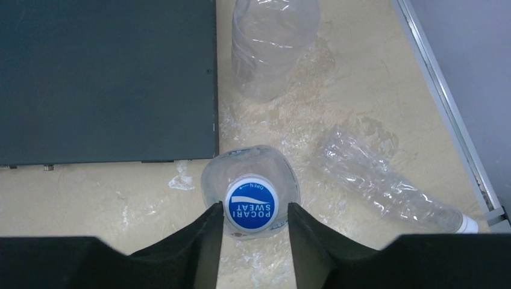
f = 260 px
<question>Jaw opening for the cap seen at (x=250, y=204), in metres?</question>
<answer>0.028 m.</answer>
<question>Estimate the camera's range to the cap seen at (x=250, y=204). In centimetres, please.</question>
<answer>13.7 cm.</answer>
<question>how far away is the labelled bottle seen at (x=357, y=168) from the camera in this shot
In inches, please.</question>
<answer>12.9 in.</answer>
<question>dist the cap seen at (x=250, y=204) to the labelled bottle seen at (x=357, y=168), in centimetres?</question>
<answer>22.9 cm.</answer>
